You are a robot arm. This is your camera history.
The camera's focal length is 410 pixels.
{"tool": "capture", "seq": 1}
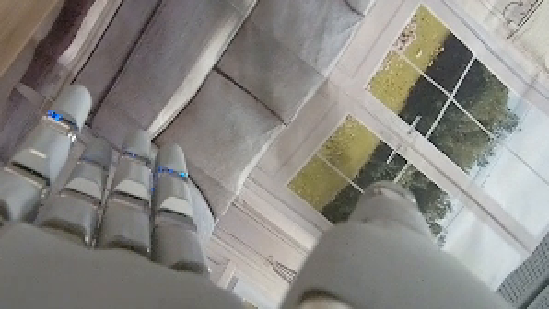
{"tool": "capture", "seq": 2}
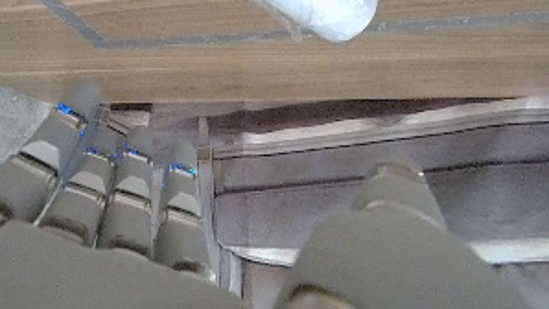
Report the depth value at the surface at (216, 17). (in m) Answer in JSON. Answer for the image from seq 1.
{"answer_m": 0.641}

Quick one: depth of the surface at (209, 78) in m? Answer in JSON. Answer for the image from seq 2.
{"answer_m": 0.538}

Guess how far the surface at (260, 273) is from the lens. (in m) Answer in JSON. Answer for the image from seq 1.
{"answer_m": 0.743}

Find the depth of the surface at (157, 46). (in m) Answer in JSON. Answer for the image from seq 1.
{"answer_m": 0.633}

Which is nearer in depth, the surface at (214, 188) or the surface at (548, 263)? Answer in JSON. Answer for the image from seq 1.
{"answer": "surface at (214, 188)"}

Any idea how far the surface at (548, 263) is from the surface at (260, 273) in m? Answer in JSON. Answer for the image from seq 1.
{"answer_m": 1.223}

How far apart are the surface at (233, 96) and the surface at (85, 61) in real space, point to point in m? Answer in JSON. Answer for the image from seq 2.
{"answer_m": 0.229}

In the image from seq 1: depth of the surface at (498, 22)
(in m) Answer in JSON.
{"answer_m": 0.754}

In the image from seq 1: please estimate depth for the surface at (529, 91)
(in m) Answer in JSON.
{"answer_m": 0.787}

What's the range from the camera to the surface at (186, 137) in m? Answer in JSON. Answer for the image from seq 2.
{"answer_m": 0.674}

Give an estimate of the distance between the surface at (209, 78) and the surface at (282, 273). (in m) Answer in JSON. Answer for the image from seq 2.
{"answer_m": 0.314}

